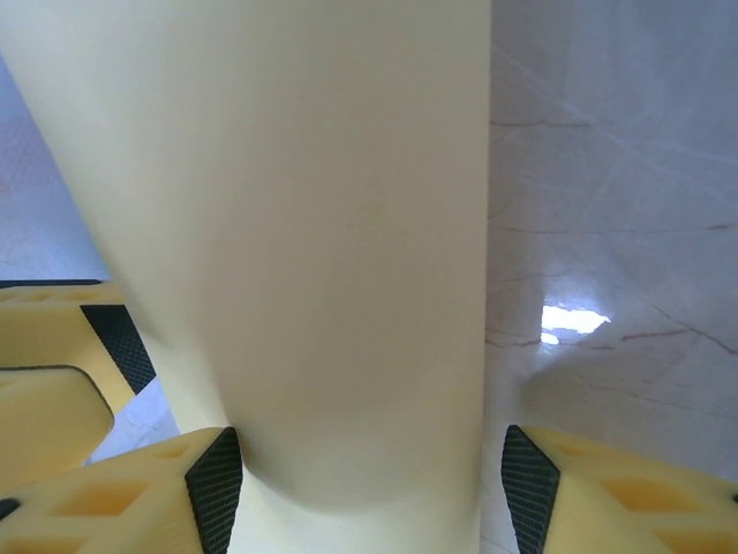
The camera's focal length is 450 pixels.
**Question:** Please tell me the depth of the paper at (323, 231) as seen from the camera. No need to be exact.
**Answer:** 0.08 meters

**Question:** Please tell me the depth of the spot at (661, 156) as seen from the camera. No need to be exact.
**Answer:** 0.06 meters

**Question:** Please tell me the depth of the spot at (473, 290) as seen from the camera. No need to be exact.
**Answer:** 0.09 meters

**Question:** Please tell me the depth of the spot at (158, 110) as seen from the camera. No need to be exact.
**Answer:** 0.07 meters

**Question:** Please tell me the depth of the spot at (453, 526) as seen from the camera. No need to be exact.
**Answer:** 0.11 meters

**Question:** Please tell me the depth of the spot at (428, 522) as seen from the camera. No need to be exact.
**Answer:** 0.11 meters

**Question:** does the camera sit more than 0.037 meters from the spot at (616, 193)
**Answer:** Yes

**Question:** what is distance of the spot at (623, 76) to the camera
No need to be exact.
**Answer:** 0.06 meters

